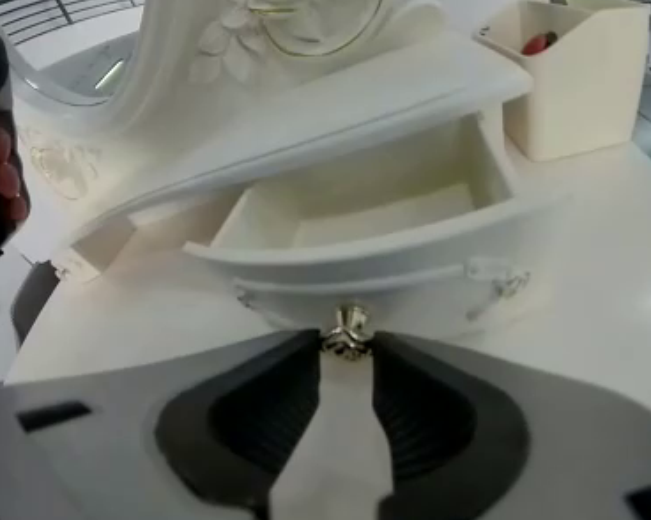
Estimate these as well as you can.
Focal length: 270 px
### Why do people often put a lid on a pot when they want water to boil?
A lid keeps heat and steam in, so the water boils sooner.

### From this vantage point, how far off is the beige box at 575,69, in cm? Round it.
9

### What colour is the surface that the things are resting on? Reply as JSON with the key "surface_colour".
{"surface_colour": "white"}

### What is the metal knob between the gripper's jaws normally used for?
It is used for pulling a drawer open or pushing it shut.

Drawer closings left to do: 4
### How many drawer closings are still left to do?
4 closings

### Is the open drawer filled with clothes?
No, it looks empty.

